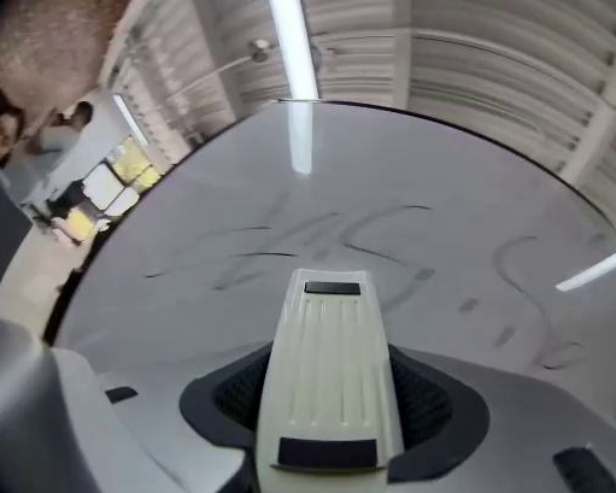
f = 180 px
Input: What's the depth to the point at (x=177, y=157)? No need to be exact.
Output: 254 centimeters.
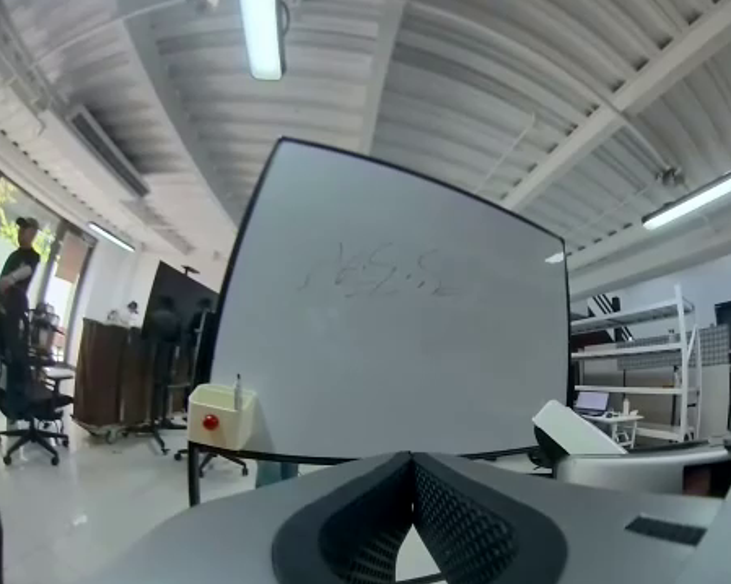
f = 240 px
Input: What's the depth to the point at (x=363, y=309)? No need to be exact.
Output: 64 centimeters.
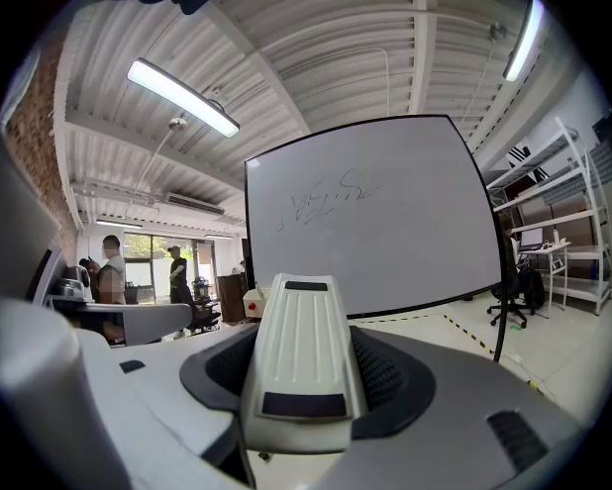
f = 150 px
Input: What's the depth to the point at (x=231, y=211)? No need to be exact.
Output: 378 centimeters.
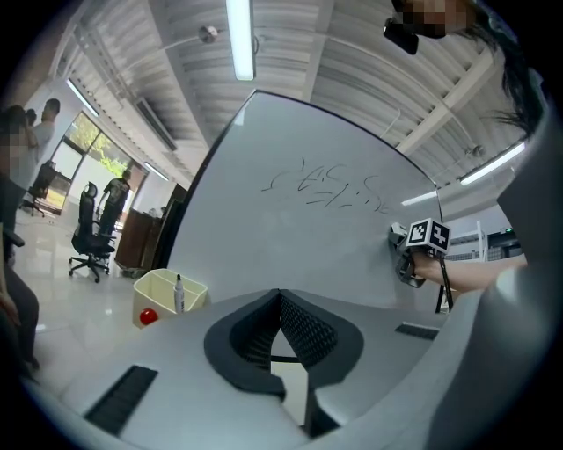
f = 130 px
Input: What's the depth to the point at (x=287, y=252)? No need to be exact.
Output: 31 centimeters.
